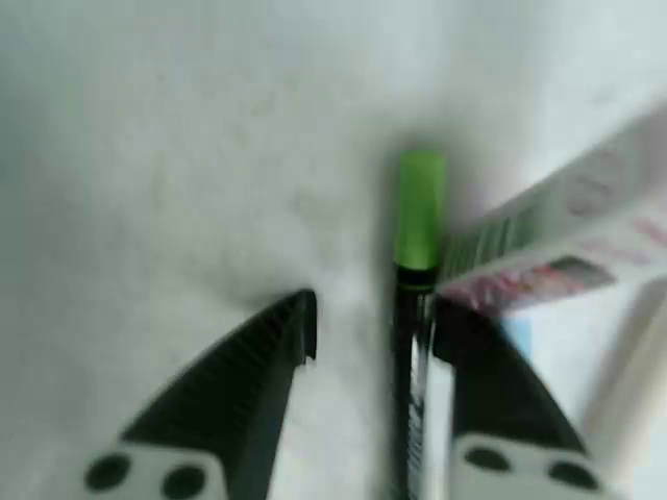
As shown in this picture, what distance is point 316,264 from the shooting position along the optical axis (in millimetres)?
143

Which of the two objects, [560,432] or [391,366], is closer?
[560,432]

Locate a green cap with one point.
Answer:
(419, 208)

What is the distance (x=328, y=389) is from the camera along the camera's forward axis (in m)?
0.159

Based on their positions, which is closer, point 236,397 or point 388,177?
point 236,397

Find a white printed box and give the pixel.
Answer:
[552,251]

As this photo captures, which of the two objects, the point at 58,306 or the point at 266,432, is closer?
the point at 266,432

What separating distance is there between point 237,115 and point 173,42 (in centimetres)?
2.4

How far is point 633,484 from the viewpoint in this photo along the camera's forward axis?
0.155 metres

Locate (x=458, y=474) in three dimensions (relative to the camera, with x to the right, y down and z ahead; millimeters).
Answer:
(18, 36, 75)

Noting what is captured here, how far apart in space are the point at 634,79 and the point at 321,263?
98mm

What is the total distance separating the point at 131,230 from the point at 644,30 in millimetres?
150

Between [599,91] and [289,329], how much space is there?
103 mm

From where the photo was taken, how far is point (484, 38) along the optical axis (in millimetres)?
122

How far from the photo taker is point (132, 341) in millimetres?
153

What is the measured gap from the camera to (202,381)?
0.320 feet

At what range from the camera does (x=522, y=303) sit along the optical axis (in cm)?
11.4

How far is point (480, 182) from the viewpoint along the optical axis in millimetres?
134

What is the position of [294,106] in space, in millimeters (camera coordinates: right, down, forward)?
(-13, -39, 127)
